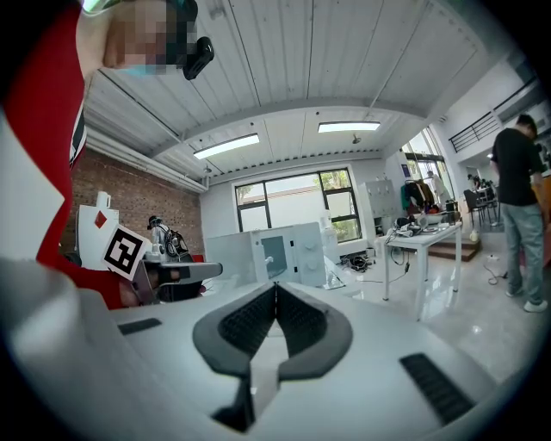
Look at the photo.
Q: From the viewpoint of this shot, is the spot at column 196, row 238 under 5 meters away? Write 1 for yes and 0 for no.
A: 1
Q: Tell me how far into the scene the spot at column 264, row 201 sits, measured from the camera. A rough figure will do.
A: 3.7 meters
Q: Measured from the camera, is the spot at column 365, row 170 farther than the spot at column 233, row 150? Write 1 for yes and 0 for no.
A: 1
Q: Is the spot at column 233, row 142 nearer to the point the photo was taken from than the spot at column 195, row 252? Write 1 for yes and 0 for no.
A: 1
Q: How far off is the spot at column 349, row 179 from whoever took this picture? A rough figure will do.
A: 3.5 meters
